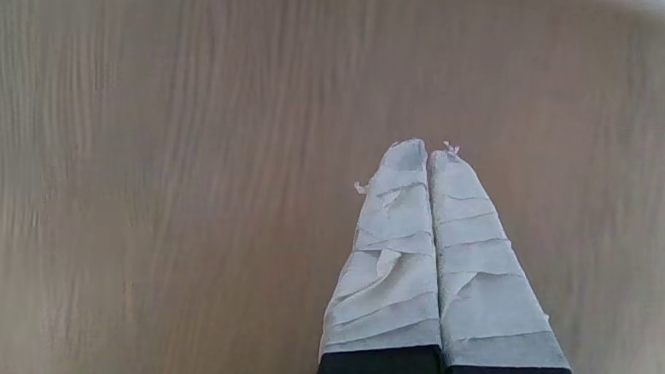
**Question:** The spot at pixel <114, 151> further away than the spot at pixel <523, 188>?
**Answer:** Nope.

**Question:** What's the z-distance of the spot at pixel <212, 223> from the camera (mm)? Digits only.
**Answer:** 423

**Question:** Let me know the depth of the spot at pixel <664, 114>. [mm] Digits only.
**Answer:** 532

